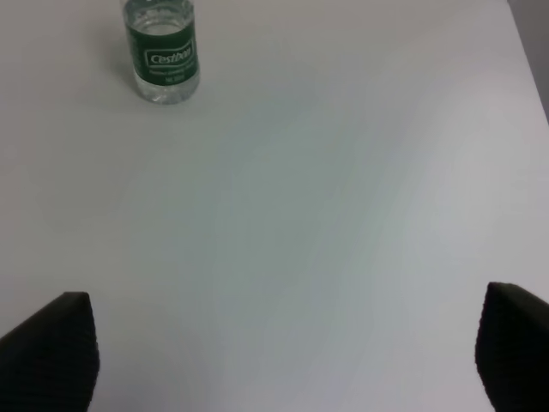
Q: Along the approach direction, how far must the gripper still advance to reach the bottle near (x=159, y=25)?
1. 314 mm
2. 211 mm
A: 1
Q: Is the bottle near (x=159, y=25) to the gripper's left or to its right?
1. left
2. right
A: 1
